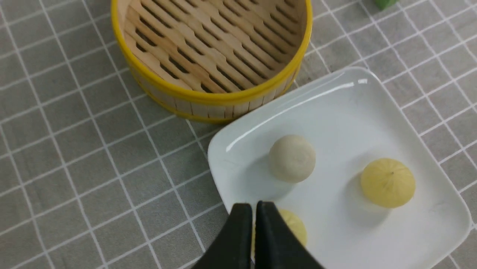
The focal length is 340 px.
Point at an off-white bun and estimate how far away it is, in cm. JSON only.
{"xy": [292, 155], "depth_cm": 36.1}
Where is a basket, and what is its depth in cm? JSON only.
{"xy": [214, 50], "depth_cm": 40.3}
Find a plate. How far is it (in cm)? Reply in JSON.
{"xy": [340, 111], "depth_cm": 43.6}
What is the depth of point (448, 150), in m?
0.443
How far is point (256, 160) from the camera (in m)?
0.400
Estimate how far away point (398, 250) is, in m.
0.382
